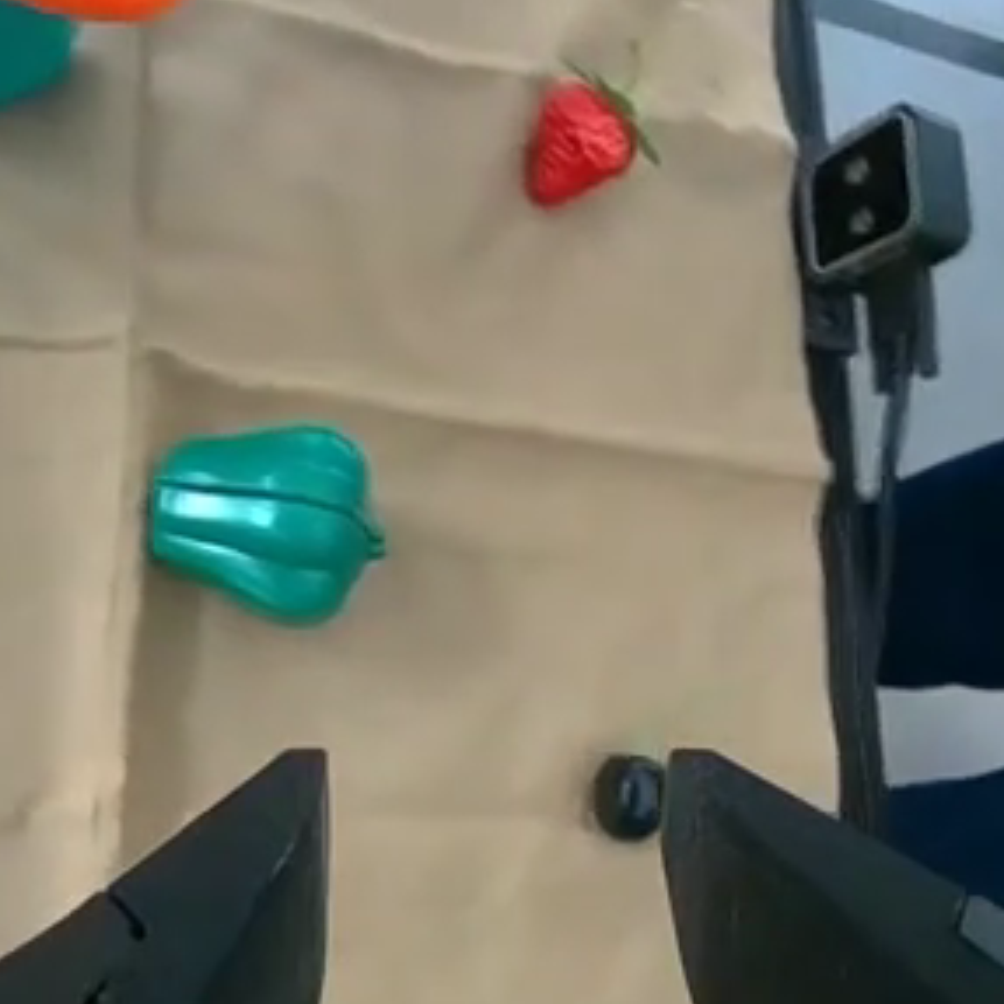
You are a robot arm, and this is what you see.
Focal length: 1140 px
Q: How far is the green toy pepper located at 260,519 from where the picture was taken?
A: Somewhere near 27.2 centimetres.
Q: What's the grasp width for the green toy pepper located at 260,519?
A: Approximately 5.4 centimetres.
